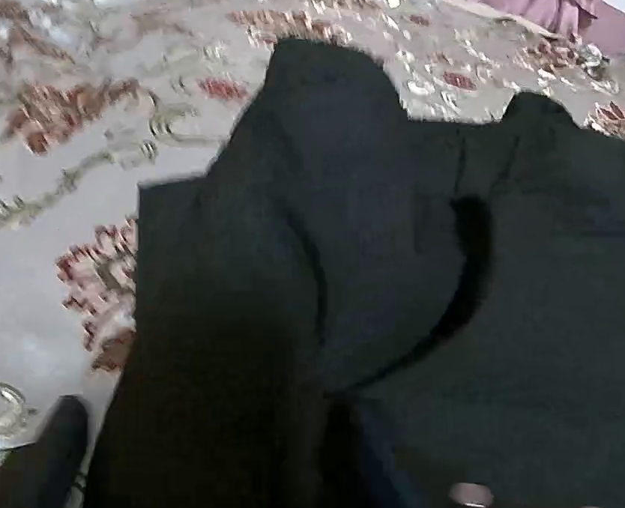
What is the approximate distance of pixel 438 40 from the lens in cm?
75.0

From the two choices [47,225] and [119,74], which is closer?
[47,225]

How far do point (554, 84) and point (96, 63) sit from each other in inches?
23.93

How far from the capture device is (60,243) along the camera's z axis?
0.744ft

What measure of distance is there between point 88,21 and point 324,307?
78.0 centimetres

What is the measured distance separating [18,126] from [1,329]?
9.78 inches

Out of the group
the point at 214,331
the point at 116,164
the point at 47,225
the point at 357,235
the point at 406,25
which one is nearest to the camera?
the point at 214,331

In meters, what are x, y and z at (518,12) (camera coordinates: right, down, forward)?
(0.588, -0.646, 1.043)

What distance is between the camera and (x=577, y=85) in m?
0.57

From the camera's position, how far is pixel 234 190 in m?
0.14

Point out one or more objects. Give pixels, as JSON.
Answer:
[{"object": "large black garment", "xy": [565, 303]}]

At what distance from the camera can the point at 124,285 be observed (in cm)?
20.7

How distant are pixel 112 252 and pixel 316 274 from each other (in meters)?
0.14

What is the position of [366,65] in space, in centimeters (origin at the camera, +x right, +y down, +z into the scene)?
(2.5, -7.9, 18.4)

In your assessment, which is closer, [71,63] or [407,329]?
[407,329]

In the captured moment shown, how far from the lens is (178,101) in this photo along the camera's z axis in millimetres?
317

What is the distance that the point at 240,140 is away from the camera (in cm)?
15.5

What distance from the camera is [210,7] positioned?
1.644ft
